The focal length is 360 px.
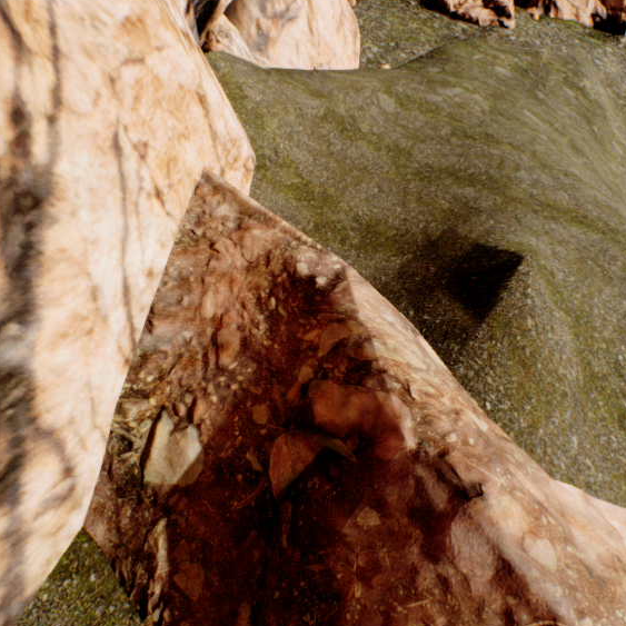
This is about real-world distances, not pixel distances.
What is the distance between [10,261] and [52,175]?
3.26 feet

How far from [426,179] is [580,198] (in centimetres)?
405

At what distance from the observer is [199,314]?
5.49 metres

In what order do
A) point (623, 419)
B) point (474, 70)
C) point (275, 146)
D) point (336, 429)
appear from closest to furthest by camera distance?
point (336, 429)
point (623, 419)
point (275, 146)
point (474, 70)

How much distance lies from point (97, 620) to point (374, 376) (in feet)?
12.6

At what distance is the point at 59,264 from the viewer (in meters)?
3.87

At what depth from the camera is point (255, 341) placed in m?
5.21

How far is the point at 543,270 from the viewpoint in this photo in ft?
21.0

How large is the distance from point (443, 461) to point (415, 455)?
0.97 ft

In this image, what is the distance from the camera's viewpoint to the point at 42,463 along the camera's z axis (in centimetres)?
390

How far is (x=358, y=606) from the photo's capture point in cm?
303

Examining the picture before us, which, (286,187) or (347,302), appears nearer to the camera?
(347,302)

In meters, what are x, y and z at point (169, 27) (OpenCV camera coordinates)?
(-2.21, -4.40, 5.58)

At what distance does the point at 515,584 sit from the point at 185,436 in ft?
12.5

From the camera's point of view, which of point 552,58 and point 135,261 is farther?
point 552,58

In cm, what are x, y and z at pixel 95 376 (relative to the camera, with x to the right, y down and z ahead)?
(-265, 77, 444)

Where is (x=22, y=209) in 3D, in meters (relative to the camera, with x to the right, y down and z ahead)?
(-2.74, -0.97, 3.47)

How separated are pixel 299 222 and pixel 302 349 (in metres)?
4.19

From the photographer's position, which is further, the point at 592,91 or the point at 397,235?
the point at 592,91

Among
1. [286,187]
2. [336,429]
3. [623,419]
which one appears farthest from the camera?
[286,187]

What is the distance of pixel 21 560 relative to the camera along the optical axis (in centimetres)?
379

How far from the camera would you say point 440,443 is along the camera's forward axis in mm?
3465

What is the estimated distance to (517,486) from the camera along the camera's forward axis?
360 cm
